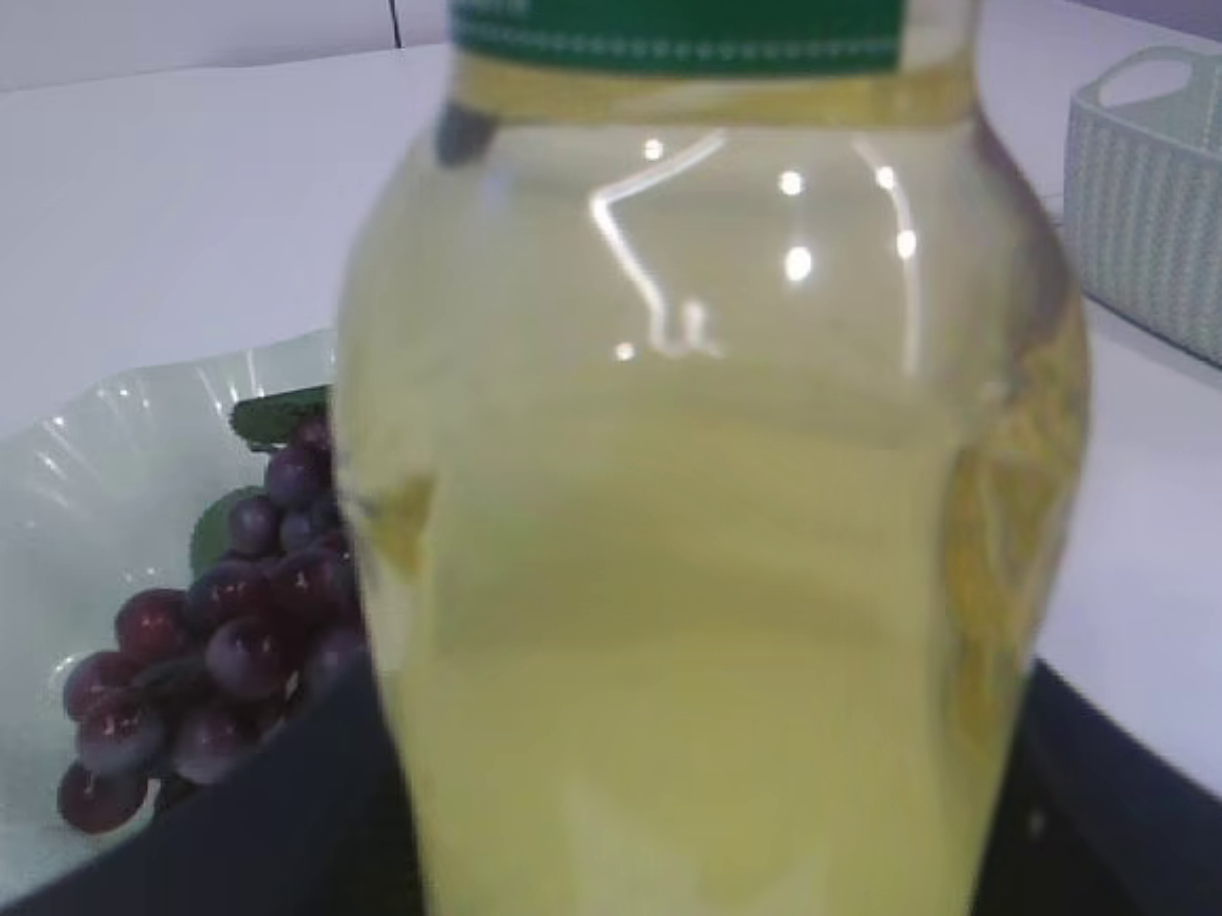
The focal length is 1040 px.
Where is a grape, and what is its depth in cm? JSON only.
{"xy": [96, 805], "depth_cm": 23.5}
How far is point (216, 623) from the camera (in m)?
0.24
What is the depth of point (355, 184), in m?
0.66
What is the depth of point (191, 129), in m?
0.75
